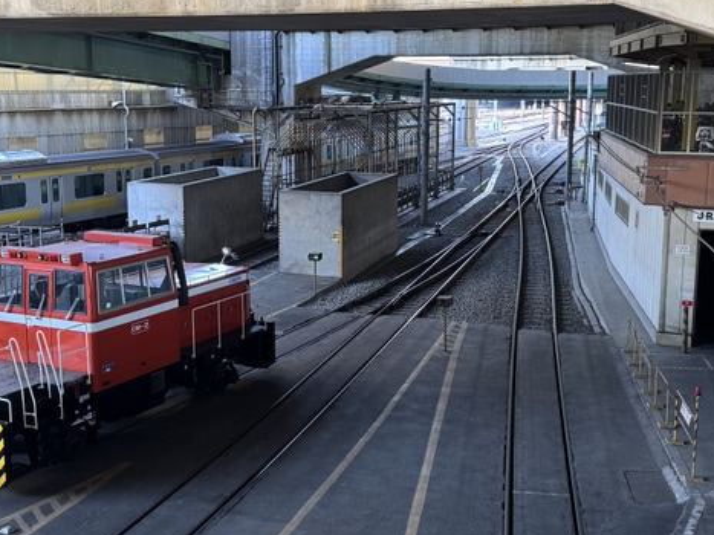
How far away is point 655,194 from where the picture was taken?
2051cm

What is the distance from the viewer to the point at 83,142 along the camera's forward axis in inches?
1835

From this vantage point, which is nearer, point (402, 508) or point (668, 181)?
point (402, 508)

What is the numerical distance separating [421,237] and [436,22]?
26.9 m

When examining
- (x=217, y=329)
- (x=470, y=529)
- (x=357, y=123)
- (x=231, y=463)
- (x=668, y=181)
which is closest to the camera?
(x=470, y=529)

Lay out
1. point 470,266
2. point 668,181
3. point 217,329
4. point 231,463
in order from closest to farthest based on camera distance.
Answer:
point 231,463
point 217,329
point 668,181
point 470,266

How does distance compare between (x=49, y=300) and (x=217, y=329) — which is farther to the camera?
(x=217, y=329)

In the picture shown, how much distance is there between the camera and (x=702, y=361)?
1958 centimetres

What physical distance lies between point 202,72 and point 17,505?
26937 mm

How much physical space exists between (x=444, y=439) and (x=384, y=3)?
7.83m

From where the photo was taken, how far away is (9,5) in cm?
1112

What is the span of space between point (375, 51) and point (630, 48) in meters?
14.1

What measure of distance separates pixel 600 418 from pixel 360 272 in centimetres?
1462

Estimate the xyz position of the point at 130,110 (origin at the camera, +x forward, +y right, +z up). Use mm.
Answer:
(49183, -12191, 8447)

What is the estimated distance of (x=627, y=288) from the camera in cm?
2643

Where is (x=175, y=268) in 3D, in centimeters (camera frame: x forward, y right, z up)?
(1547, -308, -1)

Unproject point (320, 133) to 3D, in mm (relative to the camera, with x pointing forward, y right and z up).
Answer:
(43394, -1746, 6360)

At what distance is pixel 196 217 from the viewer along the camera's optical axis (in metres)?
30.9

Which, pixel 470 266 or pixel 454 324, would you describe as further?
pixel 470 266

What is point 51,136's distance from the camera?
45037 millimetres

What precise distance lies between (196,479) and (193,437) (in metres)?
1.76

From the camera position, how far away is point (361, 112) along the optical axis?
44.0 metres

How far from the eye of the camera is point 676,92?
2090 cm
